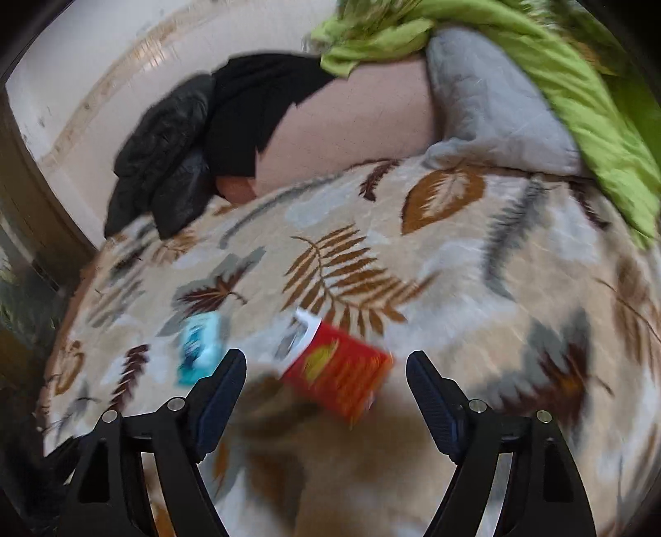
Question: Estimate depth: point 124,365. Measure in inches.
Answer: It's about 10.2 inches away.

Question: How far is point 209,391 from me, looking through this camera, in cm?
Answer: I'd say 7.7 centimeters.

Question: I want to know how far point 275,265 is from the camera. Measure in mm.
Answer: Depth: 292 millimeters.

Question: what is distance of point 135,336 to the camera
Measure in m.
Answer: I'd say 0.290 meters.

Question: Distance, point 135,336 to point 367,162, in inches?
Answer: It's about 19.0 inches.

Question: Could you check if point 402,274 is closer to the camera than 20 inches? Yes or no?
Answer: Yes

